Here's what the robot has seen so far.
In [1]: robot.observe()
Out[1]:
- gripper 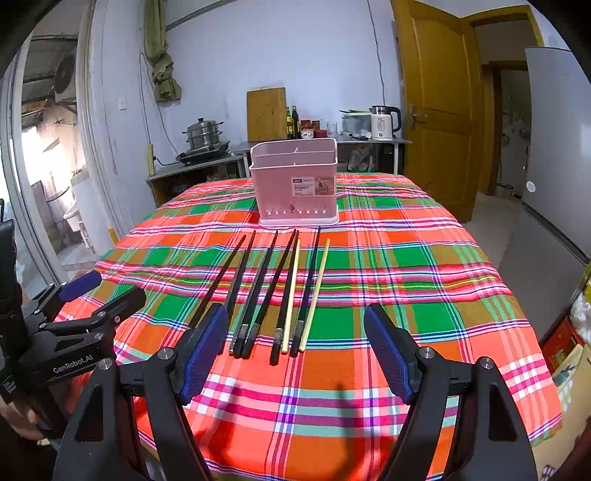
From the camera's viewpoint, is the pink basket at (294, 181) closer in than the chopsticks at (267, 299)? no
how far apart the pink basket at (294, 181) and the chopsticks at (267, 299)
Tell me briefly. Around 0.7 ft, point to point.
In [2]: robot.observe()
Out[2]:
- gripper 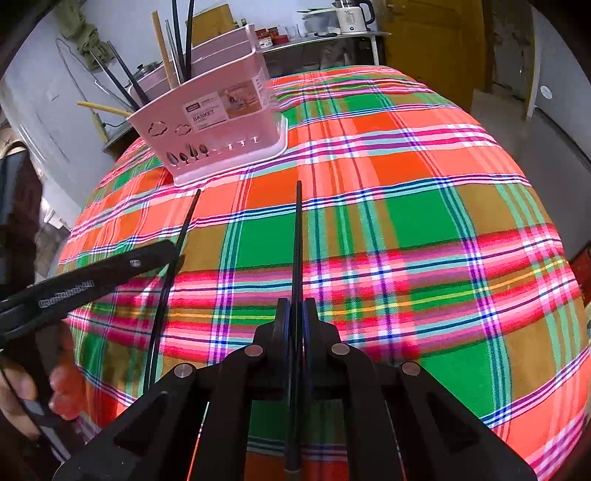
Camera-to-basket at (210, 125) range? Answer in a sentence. It's roughly 0.6 ft from the lens.
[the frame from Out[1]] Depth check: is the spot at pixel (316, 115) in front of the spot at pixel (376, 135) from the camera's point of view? no
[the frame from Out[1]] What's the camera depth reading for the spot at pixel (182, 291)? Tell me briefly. 0.9 ft or so.
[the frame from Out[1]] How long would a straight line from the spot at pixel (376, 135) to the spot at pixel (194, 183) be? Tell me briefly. About 4.4 ft, straight-line.
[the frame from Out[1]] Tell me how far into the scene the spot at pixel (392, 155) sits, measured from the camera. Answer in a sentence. The spot at pixel (392, 155) sits about 4.8 ft away.
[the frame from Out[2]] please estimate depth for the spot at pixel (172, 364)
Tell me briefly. About 0.4 ft from the camera.
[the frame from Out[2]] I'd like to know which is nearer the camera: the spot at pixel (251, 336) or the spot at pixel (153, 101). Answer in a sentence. That's the spot at pixel (251, 336).
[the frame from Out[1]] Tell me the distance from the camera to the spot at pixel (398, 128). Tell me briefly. Roughly 4.1 ft.
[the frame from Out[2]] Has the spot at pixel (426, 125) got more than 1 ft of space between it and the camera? no
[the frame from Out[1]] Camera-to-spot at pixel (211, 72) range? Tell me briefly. Roughly 4.5 ft from the viewpoint.
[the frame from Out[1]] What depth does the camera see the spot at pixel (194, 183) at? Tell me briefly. 5.1 ft or so.
